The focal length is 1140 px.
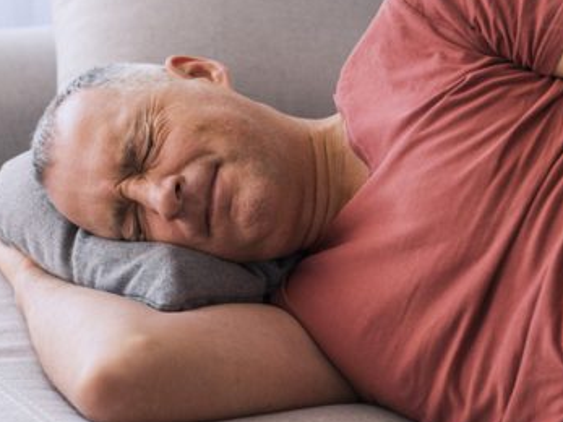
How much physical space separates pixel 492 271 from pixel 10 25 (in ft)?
6.60

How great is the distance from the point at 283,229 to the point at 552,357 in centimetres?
41

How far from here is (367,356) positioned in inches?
51.2

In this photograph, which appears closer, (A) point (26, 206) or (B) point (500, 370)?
(B) point (500, 370)

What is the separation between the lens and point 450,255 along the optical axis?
1250mm

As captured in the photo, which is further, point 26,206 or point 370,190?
point 26,206

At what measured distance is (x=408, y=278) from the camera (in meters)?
1.27

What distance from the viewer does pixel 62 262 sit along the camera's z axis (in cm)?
154

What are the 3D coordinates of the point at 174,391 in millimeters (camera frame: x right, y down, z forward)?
(-114, 194, 1233)

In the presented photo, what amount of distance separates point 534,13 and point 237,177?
404mm

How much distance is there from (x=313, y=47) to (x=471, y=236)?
31.8 inches

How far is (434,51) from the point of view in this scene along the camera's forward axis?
1.40 metres

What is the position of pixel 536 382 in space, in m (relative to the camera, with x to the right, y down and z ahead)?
(0.26, 0.18, 1.15)

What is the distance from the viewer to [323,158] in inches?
59.2

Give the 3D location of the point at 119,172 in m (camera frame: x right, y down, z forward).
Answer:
(-0.20, -0.05, 1.43)

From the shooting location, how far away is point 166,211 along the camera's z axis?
1.37m

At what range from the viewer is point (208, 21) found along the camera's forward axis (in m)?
1.94

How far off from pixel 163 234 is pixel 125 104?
169 millimetres

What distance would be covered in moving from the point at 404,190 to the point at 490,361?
23 centimetres

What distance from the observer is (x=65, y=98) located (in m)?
1.52
